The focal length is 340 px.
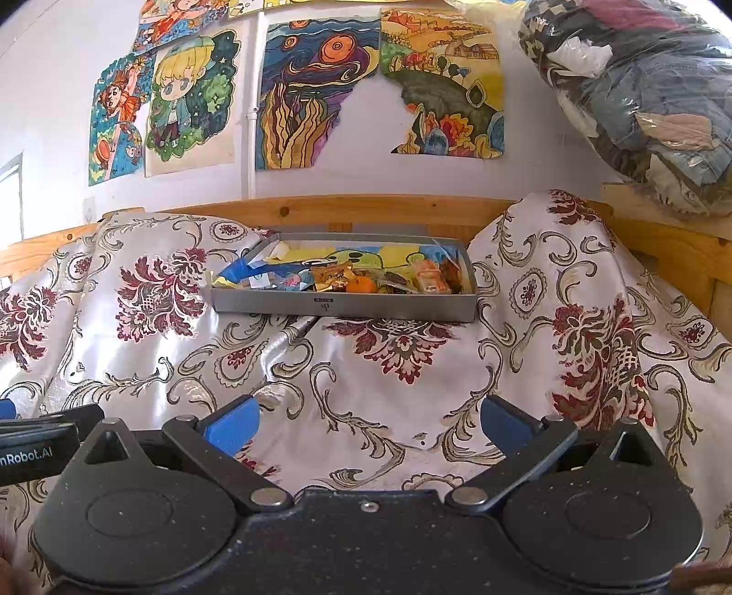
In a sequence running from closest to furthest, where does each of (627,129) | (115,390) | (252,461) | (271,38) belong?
(252,461), (115,390), (627,129), (271,38)

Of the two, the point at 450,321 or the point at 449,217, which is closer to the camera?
the point at 450,321

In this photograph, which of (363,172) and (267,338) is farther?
(363,172)

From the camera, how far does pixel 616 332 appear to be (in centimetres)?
24.4

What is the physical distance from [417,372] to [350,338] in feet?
0.281

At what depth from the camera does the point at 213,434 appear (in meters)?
0.090

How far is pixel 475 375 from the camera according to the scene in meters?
0.344

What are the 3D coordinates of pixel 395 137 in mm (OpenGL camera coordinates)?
(52, 365, -636)

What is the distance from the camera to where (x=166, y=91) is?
23.61 inches

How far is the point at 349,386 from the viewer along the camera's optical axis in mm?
344

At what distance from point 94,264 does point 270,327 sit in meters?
0.297

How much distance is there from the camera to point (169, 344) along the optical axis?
38.2 cm

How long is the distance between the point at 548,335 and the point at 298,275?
0.353m

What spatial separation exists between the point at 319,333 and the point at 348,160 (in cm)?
43.2

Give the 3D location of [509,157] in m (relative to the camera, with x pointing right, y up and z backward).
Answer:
(0.296, 0.337, -0.630)

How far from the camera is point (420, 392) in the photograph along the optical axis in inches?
13.39

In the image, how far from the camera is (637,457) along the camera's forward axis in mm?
62
